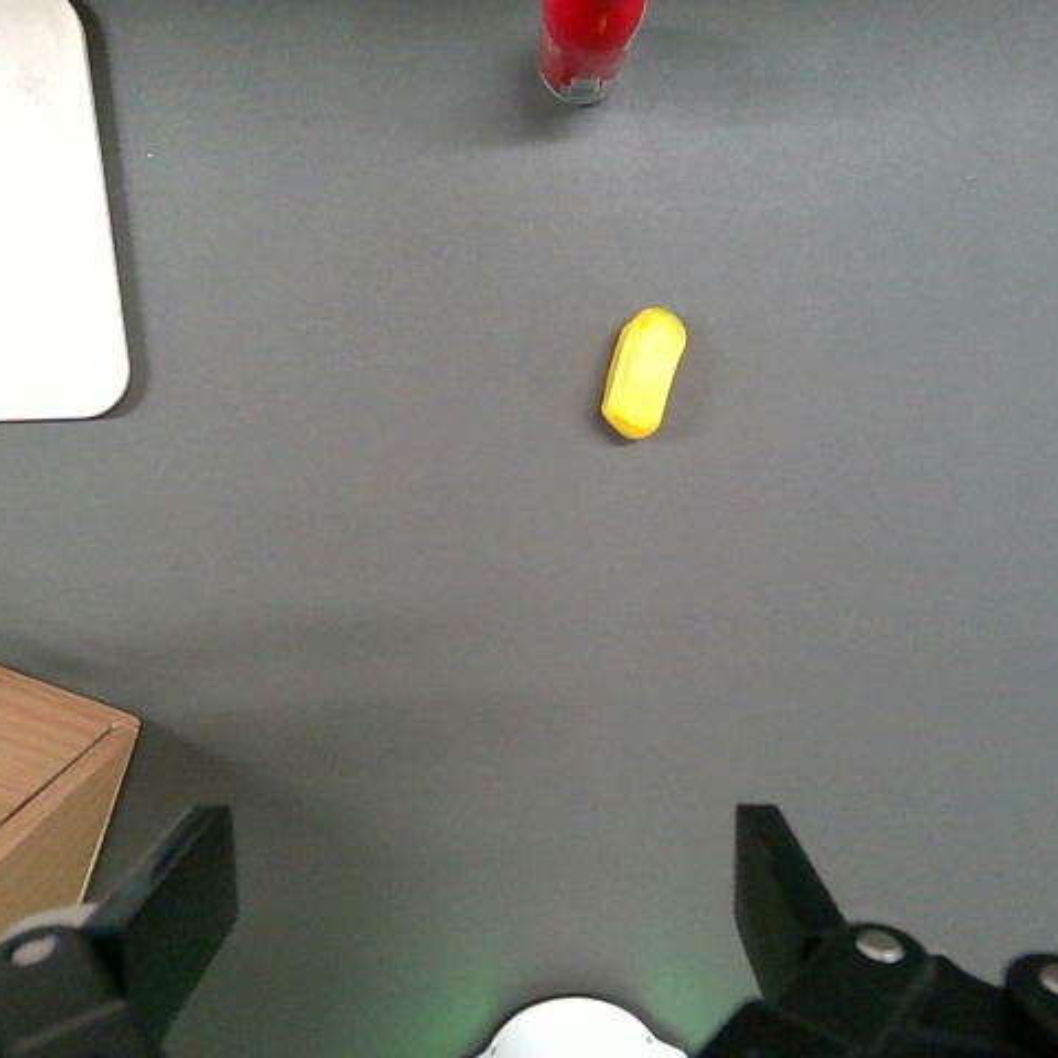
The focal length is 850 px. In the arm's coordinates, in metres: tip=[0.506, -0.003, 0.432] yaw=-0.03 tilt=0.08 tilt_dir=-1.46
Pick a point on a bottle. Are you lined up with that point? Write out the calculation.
Bottle: at (589, 34)
Where the gripper would land: (508, 475)
Offset right in the picture ≈ 0.050 m
Offset up in the picture ≈ 0.238 m
Picture right, in the arm's axes = (cos(yaw), sin(yaw)) = (cos(-0.03), sin(-0.03)) = (1.000, -0.030)
Picture up, in the arm's axes = (-sin(yaw), cos(yaw)) = (0.030, 1.000)
Move = offset right * picture right + offset up * picture up = 0.050 * (1.000, -0.030) + 0.238 * (0.030, 1.000) = (0.057, 0.236) m
Goal = tip + move = (0.506, -0.003) + (0.057, 0.236) = (0.563, 0.233) m
Distance to move = sqrt(0.057^2 + 0.236^2) = 0.243 m
Lined up (within 0.02 m)? 0.243 >= 0.02, so no
